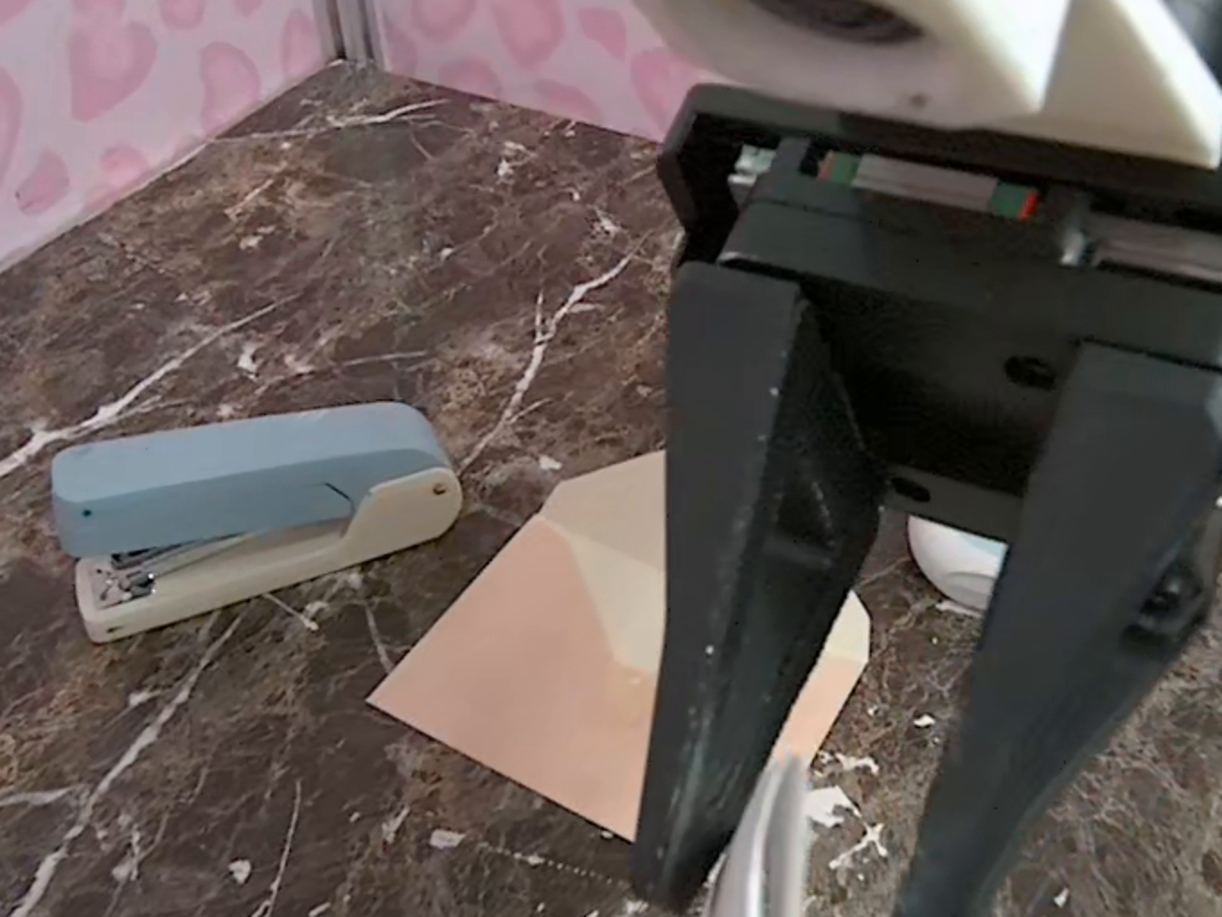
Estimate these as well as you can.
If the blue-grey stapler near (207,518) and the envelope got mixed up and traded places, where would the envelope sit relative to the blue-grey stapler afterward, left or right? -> left
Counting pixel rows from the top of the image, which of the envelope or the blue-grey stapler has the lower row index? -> the blue-grey stapler
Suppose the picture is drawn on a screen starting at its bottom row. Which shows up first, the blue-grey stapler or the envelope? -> the envelope
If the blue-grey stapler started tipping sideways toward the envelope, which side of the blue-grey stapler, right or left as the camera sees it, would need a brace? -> right
